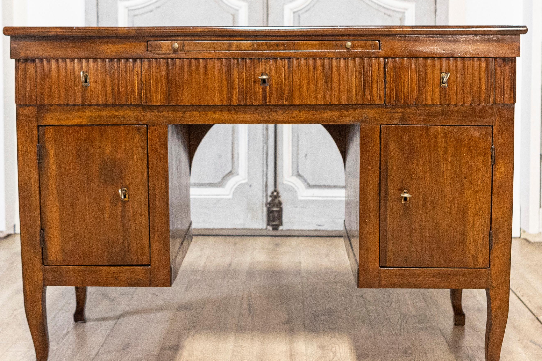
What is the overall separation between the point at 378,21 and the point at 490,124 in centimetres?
189

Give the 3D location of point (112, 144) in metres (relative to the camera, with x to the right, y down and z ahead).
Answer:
(-0.39, -0.09, 1.61)

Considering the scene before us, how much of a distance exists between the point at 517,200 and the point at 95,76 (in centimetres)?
257

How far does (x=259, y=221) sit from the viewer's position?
345cm

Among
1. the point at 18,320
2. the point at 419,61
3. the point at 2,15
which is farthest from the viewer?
the point at 2,15

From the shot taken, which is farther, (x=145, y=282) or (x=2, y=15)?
(x=2, y=15)

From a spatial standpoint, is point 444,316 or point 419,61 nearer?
point 419,61

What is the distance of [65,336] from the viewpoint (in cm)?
199

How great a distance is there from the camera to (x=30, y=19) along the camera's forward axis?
3349 millimetres

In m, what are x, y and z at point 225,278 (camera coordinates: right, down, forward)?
(-0.19, 0.40, 2.64)

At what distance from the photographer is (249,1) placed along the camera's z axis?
11.0ft

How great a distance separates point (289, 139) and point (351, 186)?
153cm

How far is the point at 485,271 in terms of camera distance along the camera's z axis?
1.62 m

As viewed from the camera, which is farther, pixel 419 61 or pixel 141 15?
pixel 141 15

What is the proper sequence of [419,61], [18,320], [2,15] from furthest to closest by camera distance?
1. [2,15]
2. [18,320]
3. [419,61]

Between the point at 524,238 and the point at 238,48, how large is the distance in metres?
2.34

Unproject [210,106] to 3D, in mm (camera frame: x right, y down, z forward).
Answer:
(-149, -182, 1605)

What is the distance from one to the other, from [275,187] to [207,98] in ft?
6.10

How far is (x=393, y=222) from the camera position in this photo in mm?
1623

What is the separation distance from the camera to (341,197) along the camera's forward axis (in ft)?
11.2

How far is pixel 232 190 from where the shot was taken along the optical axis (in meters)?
3.43

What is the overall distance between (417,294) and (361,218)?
2.99 ft

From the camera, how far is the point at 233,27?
1.57m
